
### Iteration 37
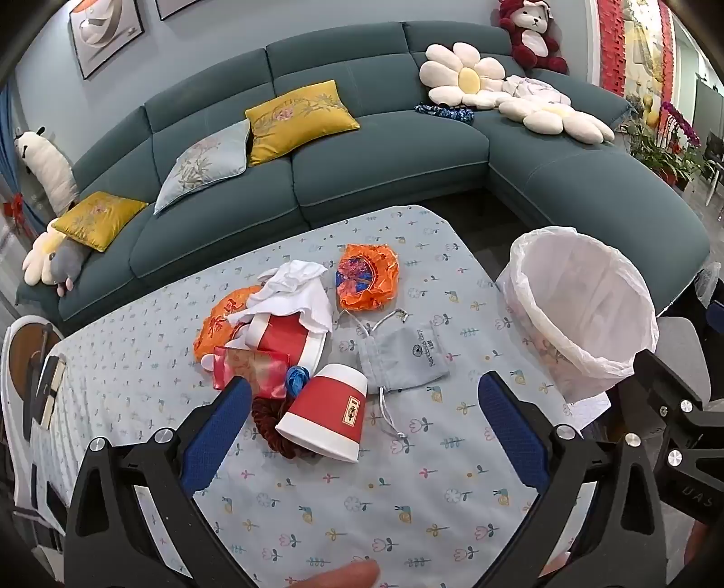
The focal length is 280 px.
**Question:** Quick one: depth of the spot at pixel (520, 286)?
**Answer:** The range from the camera to the spot at pixel (520, 286) is 302 millimeters.

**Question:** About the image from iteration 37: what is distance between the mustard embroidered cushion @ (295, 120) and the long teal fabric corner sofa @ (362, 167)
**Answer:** Taking depth into account, the mustard embroidered cushion @ (295, 120) and the long teal fabric corner sofa @ (362, 167) are 359 millimeters apart.

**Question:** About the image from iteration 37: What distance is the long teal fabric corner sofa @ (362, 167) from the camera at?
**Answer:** The image puts the long teal fabric corner sofa @ (362, 167) at a depth of 809 millimeters.


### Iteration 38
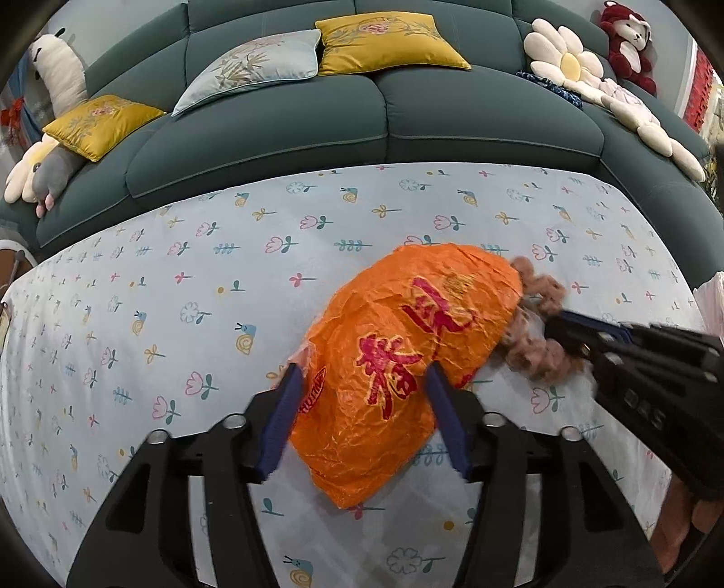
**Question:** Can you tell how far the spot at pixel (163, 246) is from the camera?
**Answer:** The camera is separated from the spot at pixel (163, 246) by 201 millimeters.

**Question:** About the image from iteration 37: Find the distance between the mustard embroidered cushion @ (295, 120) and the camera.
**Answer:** In camera coordinates, the mustard embroidered cushion @ (295, 120) has a depth of 874 millimeters.

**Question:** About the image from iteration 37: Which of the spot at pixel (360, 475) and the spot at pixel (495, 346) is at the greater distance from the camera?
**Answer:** Measured from the camera, the farther of the spot at pixel (360, 475) and the spot at pixel (495, 346) is the spot at pixel (495, 346).

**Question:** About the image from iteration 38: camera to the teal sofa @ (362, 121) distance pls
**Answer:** The teal sofa @ (362, 121) appears at a camera distance of 525 millimeters.

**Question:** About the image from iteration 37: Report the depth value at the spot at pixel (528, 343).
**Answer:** The depth of the spot at pixel (528, 343) is 291 millimeters.

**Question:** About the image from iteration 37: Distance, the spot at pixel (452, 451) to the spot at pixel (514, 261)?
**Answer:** Straight-line distance, the spot at pixel (452, 451) to the spot at pixel (514, 261): 248 millimeters.

